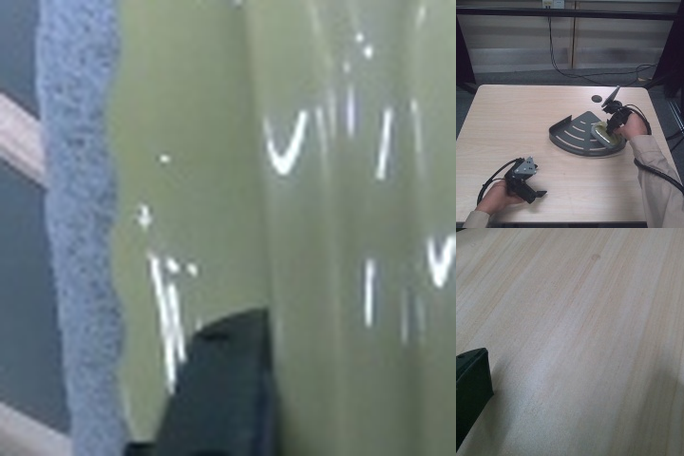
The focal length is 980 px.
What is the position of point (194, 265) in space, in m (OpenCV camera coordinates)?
(-0.003, 0.004, 0.105)

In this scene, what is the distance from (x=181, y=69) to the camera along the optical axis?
0.335 ft

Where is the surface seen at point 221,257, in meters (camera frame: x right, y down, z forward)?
(0.000, 0.003, 0.103)

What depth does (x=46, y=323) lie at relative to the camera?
0.15 m

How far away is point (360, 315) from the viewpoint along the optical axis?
0.283 feet

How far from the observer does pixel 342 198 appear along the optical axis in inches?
3.42

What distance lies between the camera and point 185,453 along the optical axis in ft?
0.24

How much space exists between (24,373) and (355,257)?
0.08 meters

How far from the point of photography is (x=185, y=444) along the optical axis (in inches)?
2.98

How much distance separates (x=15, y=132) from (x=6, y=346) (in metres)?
0.03

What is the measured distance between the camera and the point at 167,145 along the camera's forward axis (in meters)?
0.10

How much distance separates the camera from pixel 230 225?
0.333 ft

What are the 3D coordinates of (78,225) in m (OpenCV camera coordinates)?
(-0.018, 0.000, 0.125)

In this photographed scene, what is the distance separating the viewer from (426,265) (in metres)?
0.09

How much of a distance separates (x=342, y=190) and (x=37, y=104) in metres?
0.07
